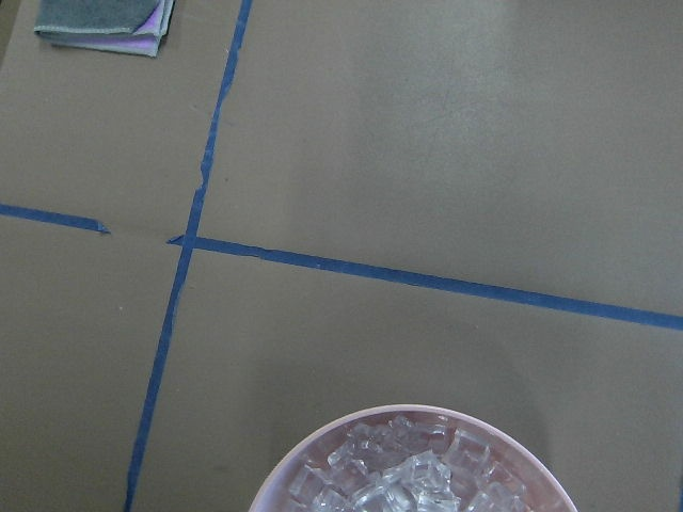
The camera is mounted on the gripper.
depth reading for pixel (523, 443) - 36.3 cm
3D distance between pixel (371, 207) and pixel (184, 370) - 20.4 cm
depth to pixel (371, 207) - 40.6 cm
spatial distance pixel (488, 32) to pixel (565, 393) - 29.9 cm
